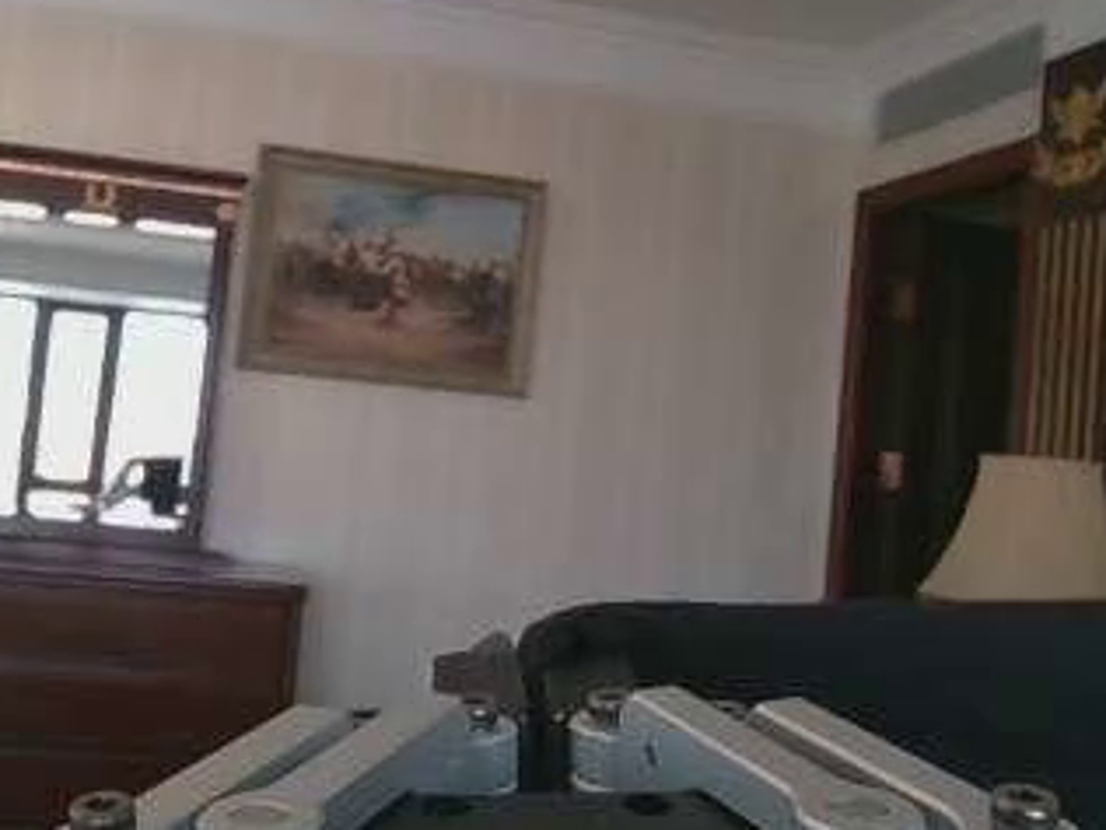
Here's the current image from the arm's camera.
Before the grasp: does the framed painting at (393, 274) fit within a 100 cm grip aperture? yes
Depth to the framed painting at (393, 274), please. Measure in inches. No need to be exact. 149 in
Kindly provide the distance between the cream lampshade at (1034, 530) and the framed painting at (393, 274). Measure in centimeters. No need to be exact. 179 cm
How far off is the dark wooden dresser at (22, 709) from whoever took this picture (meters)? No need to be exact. 3.07 m
